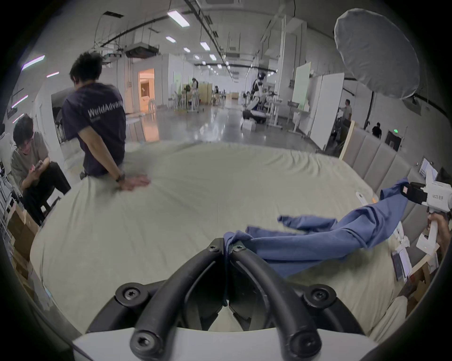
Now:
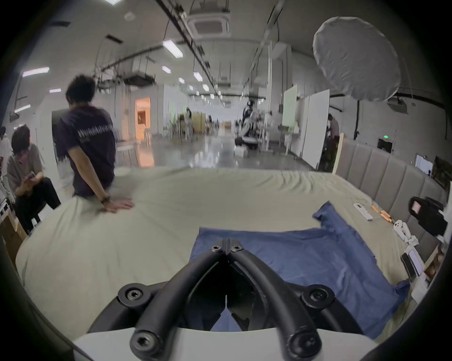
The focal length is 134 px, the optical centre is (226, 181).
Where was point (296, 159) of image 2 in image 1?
[304, 137]
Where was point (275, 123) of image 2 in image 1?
[285, 98]
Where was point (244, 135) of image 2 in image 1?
[253, 109]
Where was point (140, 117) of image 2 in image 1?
[144, 88]
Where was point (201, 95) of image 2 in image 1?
[208, 65]
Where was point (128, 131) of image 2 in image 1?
[132, 103]
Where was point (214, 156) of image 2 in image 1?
[219, 128]
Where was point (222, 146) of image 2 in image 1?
[228, 118]
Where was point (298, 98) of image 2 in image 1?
[311, 76]
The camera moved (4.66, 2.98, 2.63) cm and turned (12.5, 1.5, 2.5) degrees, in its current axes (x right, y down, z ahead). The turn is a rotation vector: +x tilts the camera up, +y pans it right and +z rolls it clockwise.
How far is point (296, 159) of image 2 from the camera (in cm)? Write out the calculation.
Same point in image 1: (304, 137)
Lens distortion: too large to triangulate
Depth by eye: about 336.6 cm
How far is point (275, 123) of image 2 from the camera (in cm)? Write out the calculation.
Same point in image 1: (285, 98)
Lens distortion: too large to triangulate
Depth by eye: about 502.2 cm
